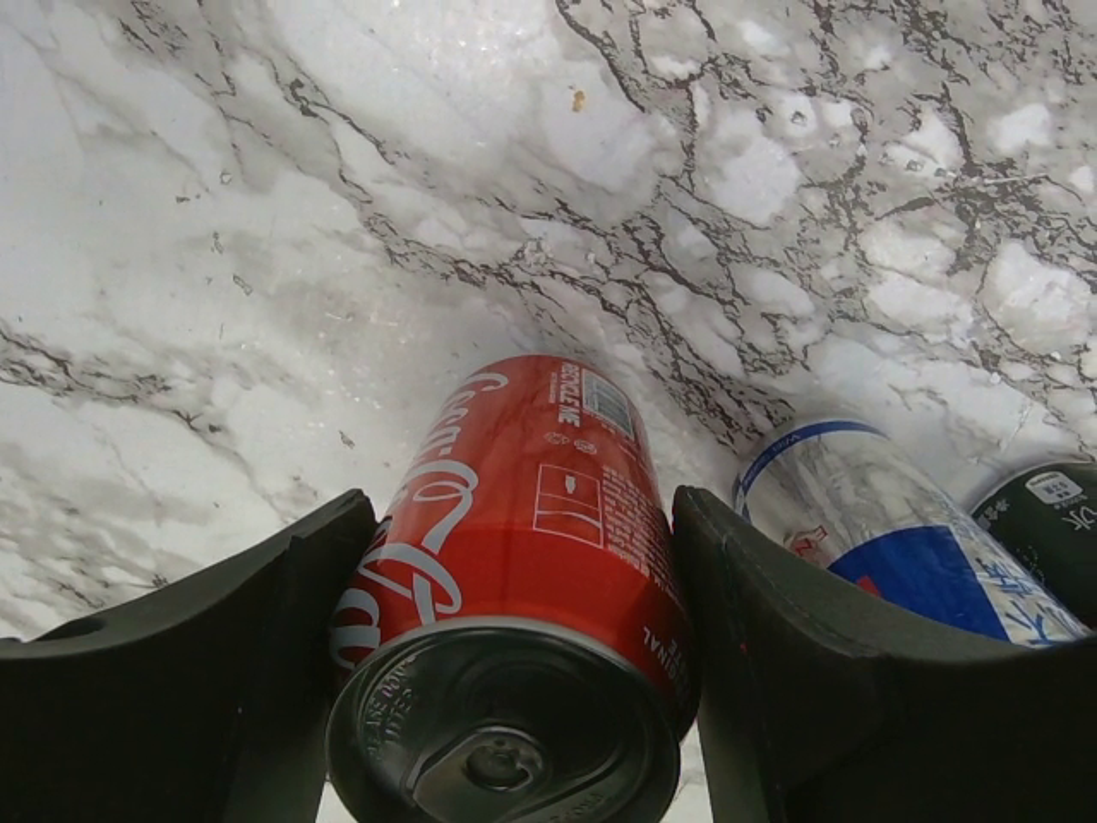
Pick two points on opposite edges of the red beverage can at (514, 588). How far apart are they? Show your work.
True size ~ 5.7 cm
Opposite edges: (348, 588), (677, 588)
Apparent size = 677 - 348 = 329 px
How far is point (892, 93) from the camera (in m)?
0.17
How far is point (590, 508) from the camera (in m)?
0.12
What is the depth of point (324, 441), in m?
0.21
